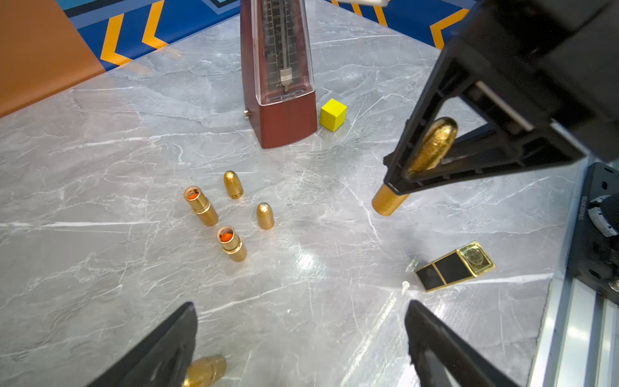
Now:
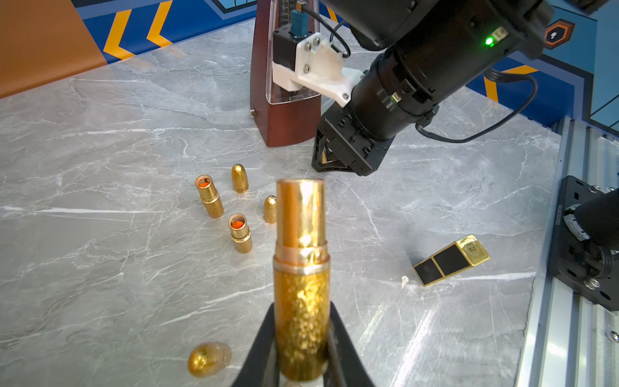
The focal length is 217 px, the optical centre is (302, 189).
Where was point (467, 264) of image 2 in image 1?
[469, 274]
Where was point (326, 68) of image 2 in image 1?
moved
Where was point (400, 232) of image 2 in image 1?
[402, 234]
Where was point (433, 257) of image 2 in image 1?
[434, 264]
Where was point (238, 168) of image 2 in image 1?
[229, 175]
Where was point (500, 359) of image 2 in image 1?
[509, 370]
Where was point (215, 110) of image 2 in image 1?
[210, 113]
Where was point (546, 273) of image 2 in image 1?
[566, 274]
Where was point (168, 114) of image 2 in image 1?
[163, 120]
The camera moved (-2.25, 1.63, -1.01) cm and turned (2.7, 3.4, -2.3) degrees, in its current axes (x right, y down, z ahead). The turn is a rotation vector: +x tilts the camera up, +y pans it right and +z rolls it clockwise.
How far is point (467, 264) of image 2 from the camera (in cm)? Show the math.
Same point in image 1: (469, 274)
Lens distortion: small
With the camera's turn undone = (469, 274) rotated by (-2.7, -3.4, 2.3) degrees = (449, 288)
Parallax in y = 288 - 264 = 24 px
Pixels from centre = 288 - 189 = 99 px
Depth = (focal length * move down - pixels from centre * move ahead) / parallax = (217 * 1.63 - 99 * (-1.01)) / 24 = (353.71 - (-99.99)) / 24 = 453.7 / 24 = 18.9 cm
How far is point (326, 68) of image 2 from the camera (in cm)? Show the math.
Same point in image 1: it moved, so can't triangulate
Estimated depth ~ 20.4 cm
